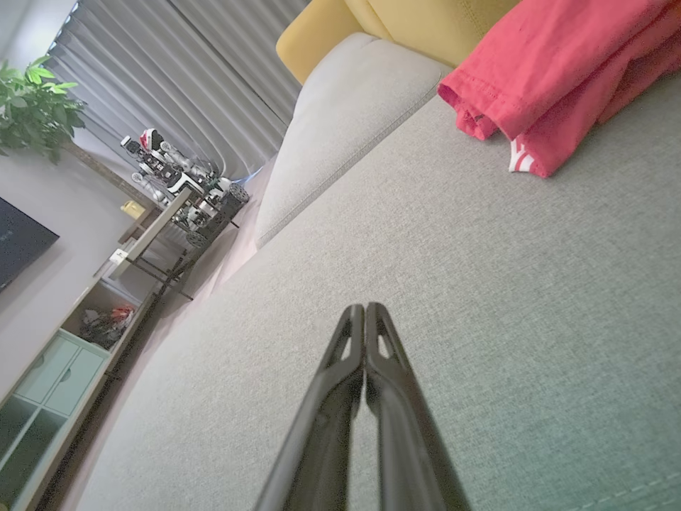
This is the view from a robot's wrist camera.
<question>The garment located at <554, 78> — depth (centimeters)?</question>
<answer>Estimated at 18.7 centimeters.</answer>
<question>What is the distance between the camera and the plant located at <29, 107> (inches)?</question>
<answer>115.5 inches or so.</answer>
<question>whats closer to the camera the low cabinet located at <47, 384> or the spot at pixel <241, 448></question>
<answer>The spot at pixel <241, 448>, I think.</answer>
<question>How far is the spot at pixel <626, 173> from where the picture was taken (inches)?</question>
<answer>Around 6.9 inches.</answer>
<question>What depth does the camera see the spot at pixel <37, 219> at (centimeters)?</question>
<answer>Maybe 274.1 centimeters.</answer>
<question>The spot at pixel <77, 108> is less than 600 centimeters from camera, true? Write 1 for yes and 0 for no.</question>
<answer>1</answer>
